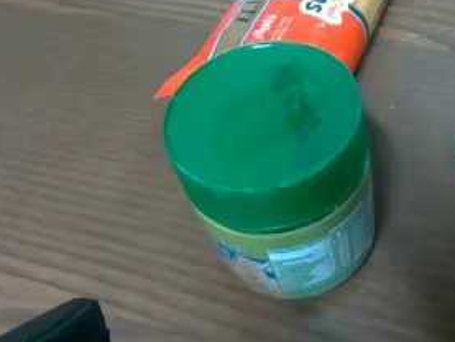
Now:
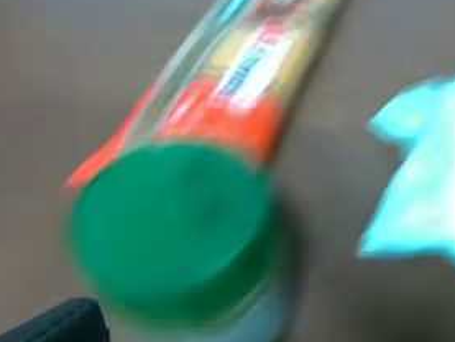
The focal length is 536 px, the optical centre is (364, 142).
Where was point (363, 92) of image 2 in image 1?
[450, 13]
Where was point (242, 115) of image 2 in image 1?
[327, 31]
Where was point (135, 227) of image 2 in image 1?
[229, 133]
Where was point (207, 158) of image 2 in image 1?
[299, 67]
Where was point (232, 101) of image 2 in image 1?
[317, 16]
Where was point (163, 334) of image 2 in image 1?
[257, 241]
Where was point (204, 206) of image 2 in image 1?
[297, 114]
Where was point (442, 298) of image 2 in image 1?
out of view
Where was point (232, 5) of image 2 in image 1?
out of view
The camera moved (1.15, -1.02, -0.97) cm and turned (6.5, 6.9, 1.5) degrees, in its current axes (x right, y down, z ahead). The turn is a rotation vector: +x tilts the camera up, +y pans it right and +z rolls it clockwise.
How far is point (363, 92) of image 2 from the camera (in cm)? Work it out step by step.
Same point in image 1: (450, 13)
Lens distortion: small
Corrected for the turn = (450, 13) rotated by (-6.5, -6.9, -1.5) degrees = (381, 76)
Shift in x = 381 − 363 = 18 px
Pixels from centre = 381 − 364 = 17 px
Depth = (focal length × move right − pixels from centre × move ahead) / shift = (536 × 1.15 − 17 × (-0.97)) / 18 = (616.4 − (-16.49)) / 18 = 632.89 / 18 = 35.2 cm
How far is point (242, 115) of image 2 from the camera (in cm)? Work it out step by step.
Same point in image 1: (327, 31)
Lens distortion: small
Corrected for the turn = (327, 31) rotated by (-6.5, -6.9, -1.5) degrees = (260, 94)
Shift in y = 94 − 115 = -21 px
Pixels from centre = 94 − 142 = -48 px
Depth = (focal length × move down − pixels from centre × move ahead) / shift = (536 × (-1.02) − (-48) × (-0.97)) / (-21) = (-546.72 − 46.56) / (-21) = -593.28 / (-21) = 28.3 cm
